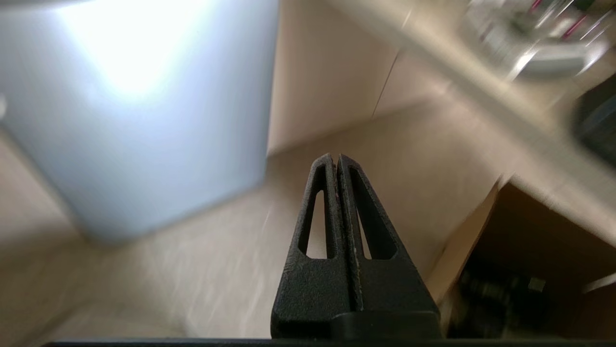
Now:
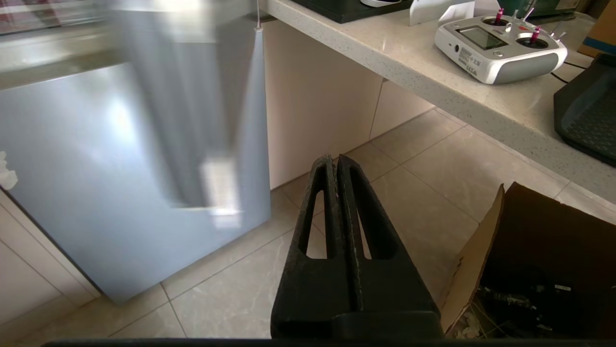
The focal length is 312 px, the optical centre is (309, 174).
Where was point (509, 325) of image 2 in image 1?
[479, 314]
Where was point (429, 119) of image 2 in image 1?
[435, 106]
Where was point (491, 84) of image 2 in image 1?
[512, 78]
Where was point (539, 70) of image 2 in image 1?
[564, 70]
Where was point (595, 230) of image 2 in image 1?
[578, 237]
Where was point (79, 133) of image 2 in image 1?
[74, 69]
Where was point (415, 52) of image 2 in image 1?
[438, 32]
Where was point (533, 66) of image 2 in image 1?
[559, 65]
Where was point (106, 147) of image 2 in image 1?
[103, 89]
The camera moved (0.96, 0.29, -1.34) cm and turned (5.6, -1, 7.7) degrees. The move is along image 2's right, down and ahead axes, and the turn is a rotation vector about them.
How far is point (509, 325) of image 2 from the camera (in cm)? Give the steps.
Match in image 1: (479, 314)
Lens distortion: small
Corrected for the turn = (479, 314) rotated by (-5.6, 1, -7.7) degrees = (515, 328)
Parallax in x = 515 - 509 = 6 px, too small to triangulate
Depth ≈ 111.5 cm
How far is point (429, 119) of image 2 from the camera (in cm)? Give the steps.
Match in image 1: (435, 106)
Lens distortion: small
Corrected for the turn = (435, 106) rotated by (-5.6, 1, -7.7) degrees = (431, 121)
Parallax in x = 431 - 429 = 2 px, too small to triangulate
Depth ≈ 204.7 cm
